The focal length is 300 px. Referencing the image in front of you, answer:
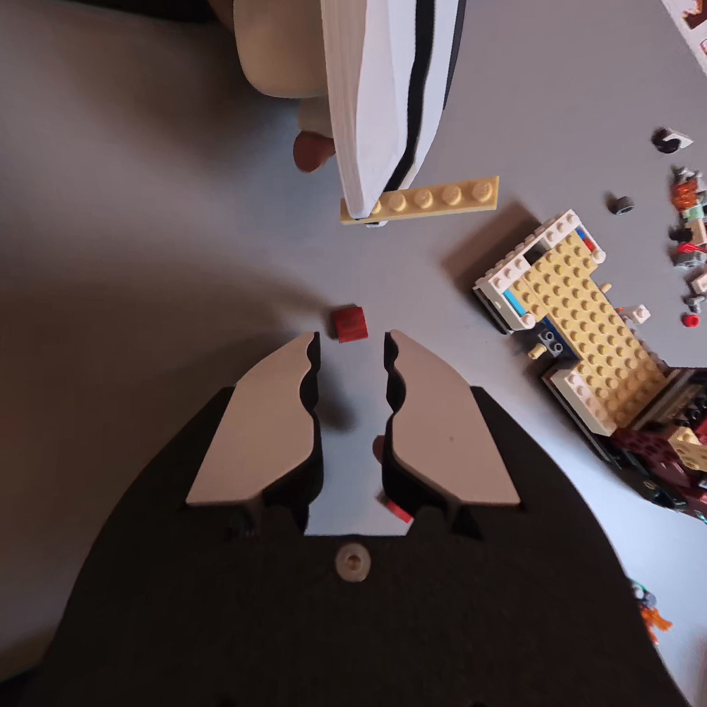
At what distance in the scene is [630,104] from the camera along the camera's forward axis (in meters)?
0.19

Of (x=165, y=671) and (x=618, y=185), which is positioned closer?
(x=165, y=671)

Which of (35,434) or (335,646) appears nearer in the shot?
(335,646)

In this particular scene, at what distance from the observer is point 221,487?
65mm

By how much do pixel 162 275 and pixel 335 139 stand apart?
0.380ft

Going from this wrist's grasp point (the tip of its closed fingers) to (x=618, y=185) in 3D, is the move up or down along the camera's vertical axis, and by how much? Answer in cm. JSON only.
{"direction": "up", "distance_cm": 9.7}

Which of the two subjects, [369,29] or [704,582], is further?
[704,582]

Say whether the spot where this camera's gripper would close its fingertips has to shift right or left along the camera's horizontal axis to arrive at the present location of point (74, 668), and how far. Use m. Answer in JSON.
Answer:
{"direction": "left", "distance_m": 0.039}

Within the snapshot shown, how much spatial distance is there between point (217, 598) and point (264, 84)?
0.13 m

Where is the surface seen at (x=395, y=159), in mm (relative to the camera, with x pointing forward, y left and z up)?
(87, -12, 57)

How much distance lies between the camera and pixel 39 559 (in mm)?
139

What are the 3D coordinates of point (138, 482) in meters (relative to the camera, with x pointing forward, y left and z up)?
(0.066, 0.048, -0.029)

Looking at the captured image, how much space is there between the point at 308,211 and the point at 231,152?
49 millimetres

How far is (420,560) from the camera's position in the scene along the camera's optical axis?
0.05 m

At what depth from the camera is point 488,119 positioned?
176mm

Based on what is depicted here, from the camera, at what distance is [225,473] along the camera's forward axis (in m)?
0.07

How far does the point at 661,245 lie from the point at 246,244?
0.834 feet

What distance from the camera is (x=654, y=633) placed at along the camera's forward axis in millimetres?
180

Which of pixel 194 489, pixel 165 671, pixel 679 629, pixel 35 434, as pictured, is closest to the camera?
pixel 165 671

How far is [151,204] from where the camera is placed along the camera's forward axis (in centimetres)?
15.0

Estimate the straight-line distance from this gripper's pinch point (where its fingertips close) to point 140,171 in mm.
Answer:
136

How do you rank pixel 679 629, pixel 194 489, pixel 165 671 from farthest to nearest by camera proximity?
pixel 679 629 > pixel 194 489 > pixel 165 671

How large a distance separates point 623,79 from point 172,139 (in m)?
0.28

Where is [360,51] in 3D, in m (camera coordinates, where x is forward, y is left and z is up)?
(0.069, -0.002, 0.070)

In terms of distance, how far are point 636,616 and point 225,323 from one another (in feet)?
0.54

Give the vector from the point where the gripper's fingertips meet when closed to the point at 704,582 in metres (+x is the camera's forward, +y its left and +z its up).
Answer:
(0.041, -0.220, -0.152)

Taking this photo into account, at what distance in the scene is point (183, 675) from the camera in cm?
3.8
